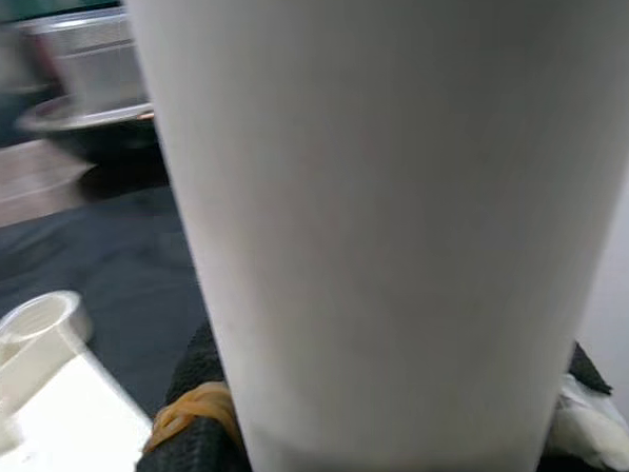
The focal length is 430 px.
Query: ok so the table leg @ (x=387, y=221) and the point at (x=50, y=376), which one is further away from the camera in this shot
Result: As for the table leg @ (x=387, y=221) and the point at (x=50, y=376), the farther away is the point at (x=50, y=376).
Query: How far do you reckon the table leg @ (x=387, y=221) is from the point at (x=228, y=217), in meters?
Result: Between the table leg @ (x=387, y=221) and the point at (x=228, y=217), the distance is 0.019m.
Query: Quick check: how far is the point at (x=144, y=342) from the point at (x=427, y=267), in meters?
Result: The vector from the point at (x=144, y=342) to the point at (x=427, y=267) has a length of 0.309m.
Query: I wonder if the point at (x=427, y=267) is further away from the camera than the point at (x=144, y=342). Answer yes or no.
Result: No
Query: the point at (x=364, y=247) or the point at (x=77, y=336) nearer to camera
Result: In the depth comparison of the point at (x=364, y=247) and the point at (x=77, y=336), the closer one is the point at (x=364, y=247).
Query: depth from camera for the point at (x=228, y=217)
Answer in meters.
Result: The depth of the point at (x=228, y=217) is 0.051m.
